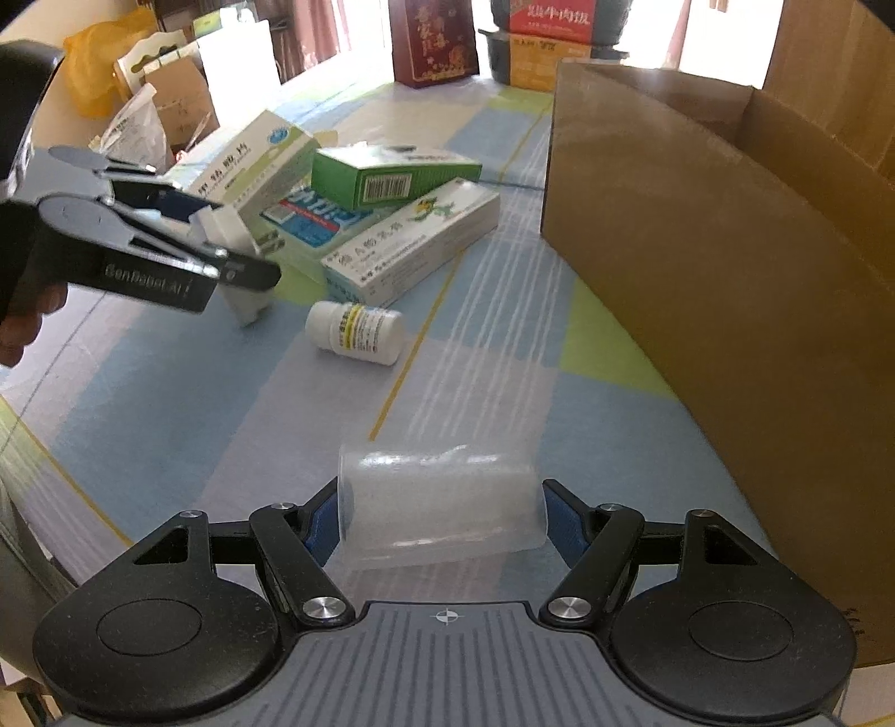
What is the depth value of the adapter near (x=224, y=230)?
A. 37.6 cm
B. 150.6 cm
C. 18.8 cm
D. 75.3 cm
C. 18.8 cm
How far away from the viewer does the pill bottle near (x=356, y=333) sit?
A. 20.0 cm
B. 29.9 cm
A. 20.0 cm
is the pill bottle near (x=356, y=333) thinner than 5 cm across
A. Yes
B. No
A. Yes
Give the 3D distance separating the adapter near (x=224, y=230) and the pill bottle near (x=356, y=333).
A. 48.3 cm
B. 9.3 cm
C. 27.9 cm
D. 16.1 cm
B. 9.3 cm
